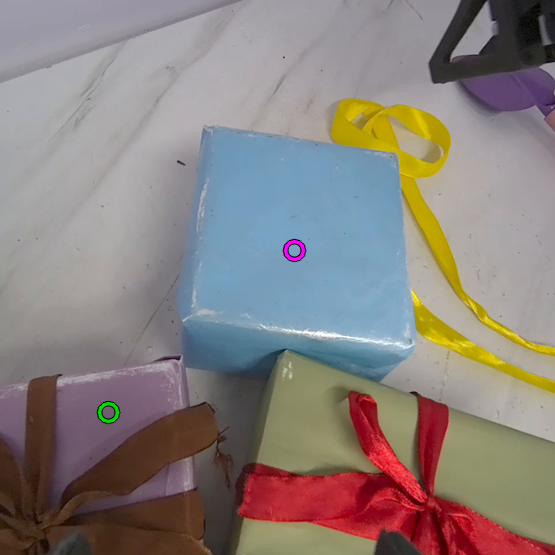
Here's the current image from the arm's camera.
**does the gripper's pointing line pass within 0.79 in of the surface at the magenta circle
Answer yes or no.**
No.

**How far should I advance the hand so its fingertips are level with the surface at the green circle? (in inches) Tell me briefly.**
3.4 in forward.

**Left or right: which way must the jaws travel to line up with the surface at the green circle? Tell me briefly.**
Left!

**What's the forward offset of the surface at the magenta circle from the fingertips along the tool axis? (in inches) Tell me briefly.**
About 6.3 in.

